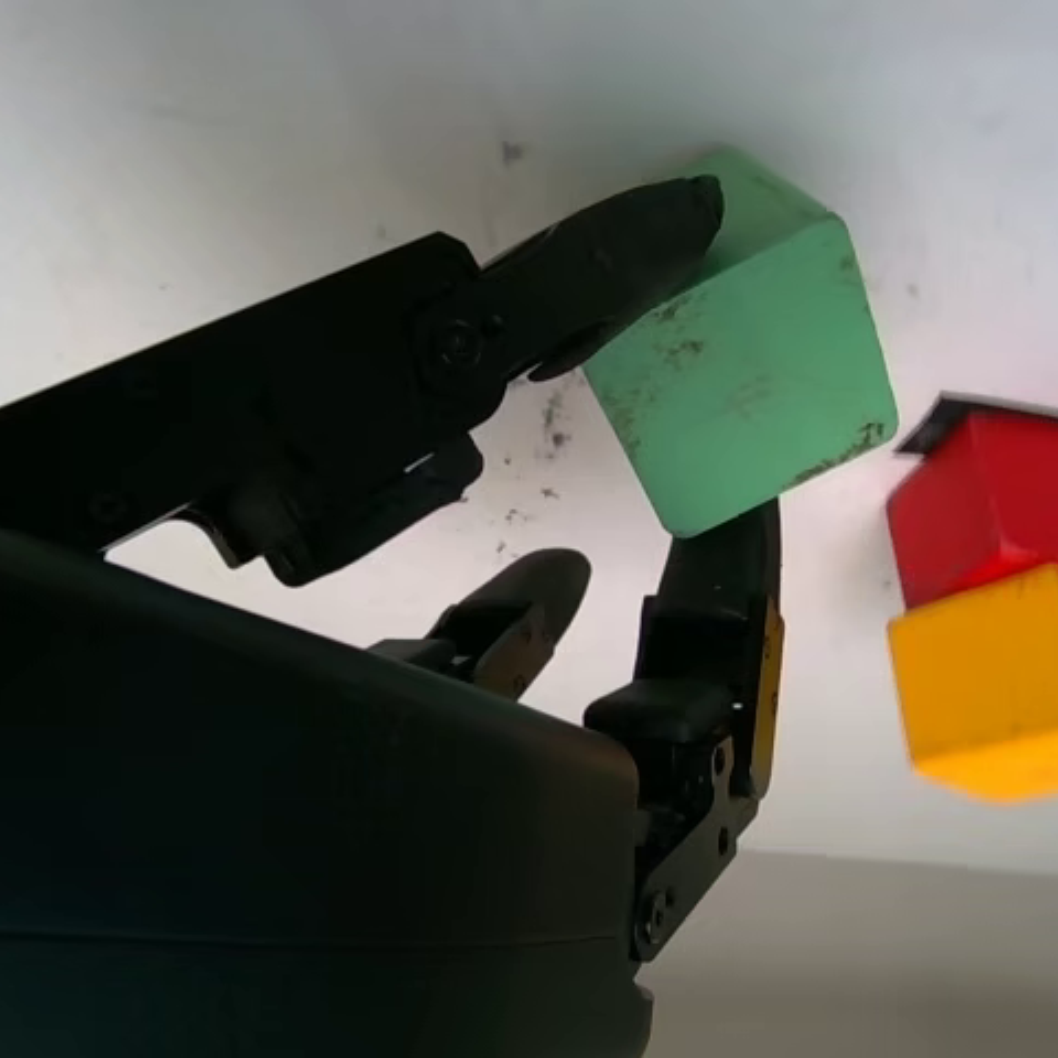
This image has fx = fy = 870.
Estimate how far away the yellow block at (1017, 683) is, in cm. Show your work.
Real span ≈ 5.9 cm
Endpoints: (986, 586), (1053, 794)
Span in the image = √((1053 - 986)² + (794 - 586)²) = 219 px
Depth = focal length · real span / span in the image = 870 · 5.9 / 219 = 23.4 cm
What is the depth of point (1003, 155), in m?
0.177
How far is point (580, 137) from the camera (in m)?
0.178
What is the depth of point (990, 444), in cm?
24.0
